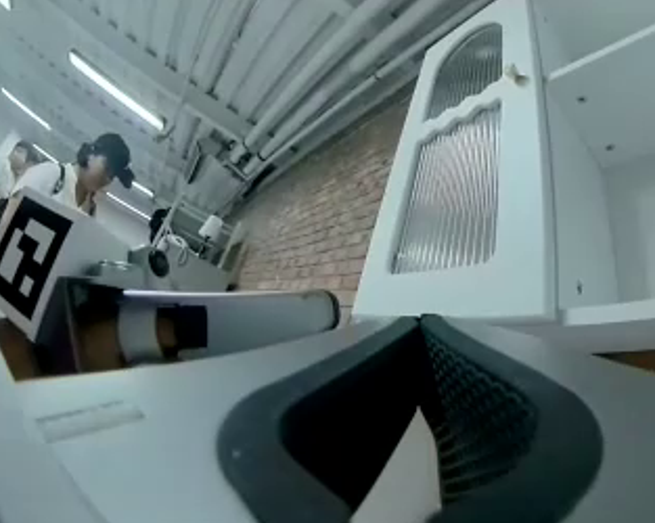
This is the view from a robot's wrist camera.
Between the point at (635, 390) and the point at (287, 327), which is nearer the lens? Use a full sentence. Answer: Out of the point at (287, 327) and the point at (635, 390), closest to the camera is the point at (635, 390).
What's the distance from my viewpoint to the point at (296, 287), in mm? Use a full sentence. Answer: The z-distance from the camera to the point at (296, 287) is 1556 mm.
Is it the point at (457, 379) or the point at (172, 99) that's closer to the camera? Use a full sentence. Answer: Of the point at (457, 379) and the point at (172, 99), the camera is closer to the point at (457, 379).
i need the depth for the point at (501, 168)
Answer in mm. Use a full sentence. Answer: From where the picture was taken, the point at (501, 168) is about 309 mm away.
Is distance camera to the point at (270, 360) smaller than 38 mm? Write 1 for yes and 0 for no. Answer: 0
What distance is there between the point at (501, 168) and the point at (457, 379), in mm? Use a full sentence. Answer: The 3D distance between the point at (501, 168) and the point at (457, 379) comes to 302 mm.
